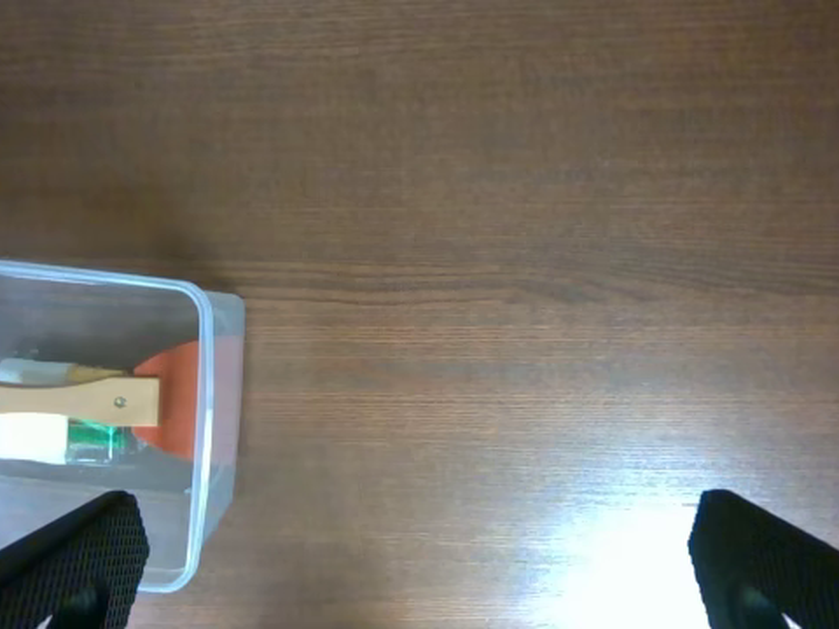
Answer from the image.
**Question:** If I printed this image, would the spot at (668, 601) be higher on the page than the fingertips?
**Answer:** No

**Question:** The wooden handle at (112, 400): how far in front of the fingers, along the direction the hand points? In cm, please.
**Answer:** 25.3 cm

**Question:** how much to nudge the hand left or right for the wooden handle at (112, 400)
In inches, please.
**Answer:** Left: 8.0 in

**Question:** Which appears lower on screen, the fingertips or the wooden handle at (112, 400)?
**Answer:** The fingertips

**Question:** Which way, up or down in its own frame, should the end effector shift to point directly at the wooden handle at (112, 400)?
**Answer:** Down

